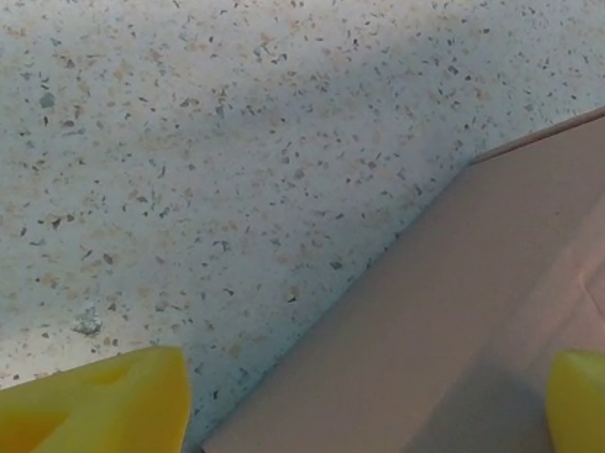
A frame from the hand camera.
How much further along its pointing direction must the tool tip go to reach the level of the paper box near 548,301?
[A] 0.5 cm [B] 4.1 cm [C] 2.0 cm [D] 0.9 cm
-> [C]
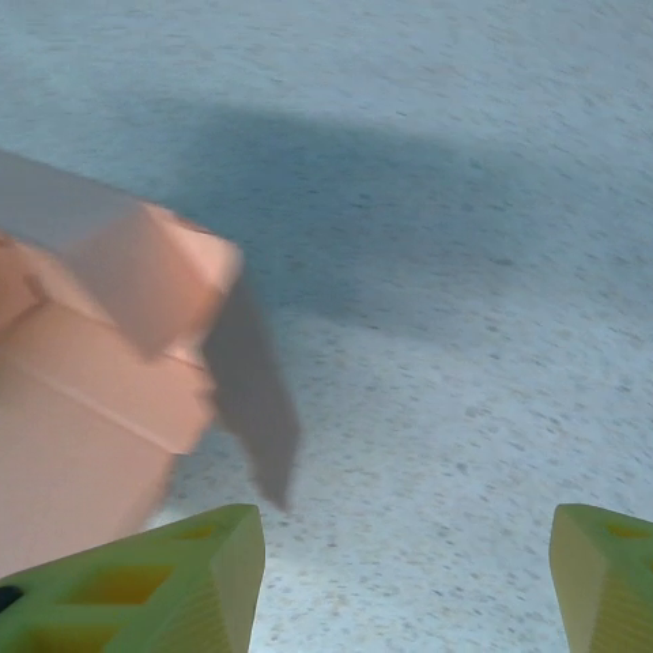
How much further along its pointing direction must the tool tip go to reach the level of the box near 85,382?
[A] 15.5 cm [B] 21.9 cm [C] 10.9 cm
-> [A]
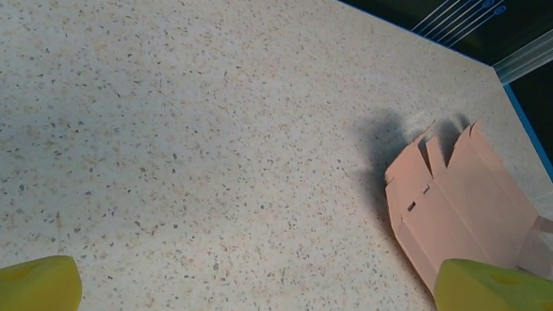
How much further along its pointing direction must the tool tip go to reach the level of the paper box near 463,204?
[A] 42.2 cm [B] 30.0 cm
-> [B]
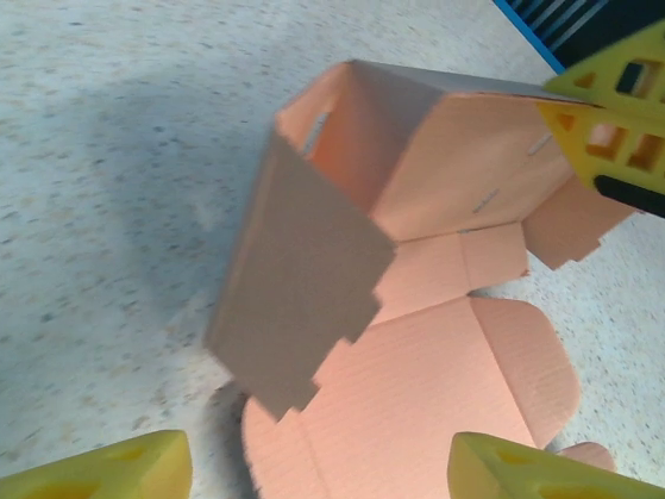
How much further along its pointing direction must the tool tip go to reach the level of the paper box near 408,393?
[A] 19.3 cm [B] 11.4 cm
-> [B]
